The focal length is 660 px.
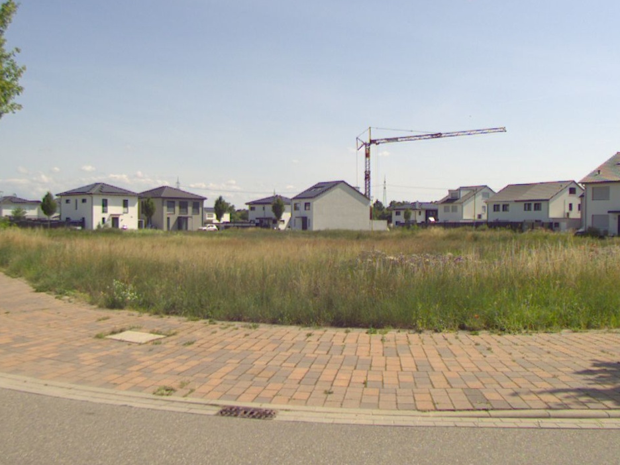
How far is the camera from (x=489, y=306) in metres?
9.83

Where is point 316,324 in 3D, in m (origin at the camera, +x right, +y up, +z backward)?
(0.08, -1.26, -9.39)

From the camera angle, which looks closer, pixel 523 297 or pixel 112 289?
pixel 523 297

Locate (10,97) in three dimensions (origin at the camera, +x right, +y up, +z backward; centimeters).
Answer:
(-583, 252, -1248)

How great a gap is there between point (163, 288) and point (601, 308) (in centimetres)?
698

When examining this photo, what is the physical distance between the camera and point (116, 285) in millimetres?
11426

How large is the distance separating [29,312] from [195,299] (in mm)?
2821

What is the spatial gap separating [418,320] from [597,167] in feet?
232

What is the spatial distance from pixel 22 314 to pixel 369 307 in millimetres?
5621

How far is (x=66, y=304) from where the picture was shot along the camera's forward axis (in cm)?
1170

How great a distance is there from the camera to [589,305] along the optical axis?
401 inches

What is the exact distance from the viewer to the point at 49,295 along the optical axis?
12887 millimetres

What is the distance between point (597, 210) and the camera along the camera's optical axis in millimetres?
71356

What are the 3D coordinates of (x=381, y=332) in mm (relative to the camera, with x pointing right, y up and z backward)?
(953, -1304, -8977)

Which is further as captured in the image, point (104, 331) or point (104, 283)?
point (104, 283)

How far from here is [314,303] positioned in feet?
32.4

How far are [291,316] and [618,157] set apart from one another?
73.5 m

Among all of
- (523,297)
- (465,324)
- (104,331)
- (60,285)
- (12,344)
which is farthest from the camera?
(60,285)

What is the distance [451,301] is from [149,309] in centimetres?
487

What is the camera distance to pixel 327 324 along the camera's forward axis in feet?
31.1

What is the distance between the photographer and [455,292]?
9.98 metres

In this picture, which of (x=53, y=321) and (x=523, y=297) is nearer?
(x=53, y=321)

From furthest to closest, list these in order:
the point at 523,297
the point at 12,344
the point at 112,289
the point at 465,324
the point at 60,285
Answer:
the point at 60,285 → the point at 112,289 → the point at 523,297 → the point at 465,324 → the point at 12,344
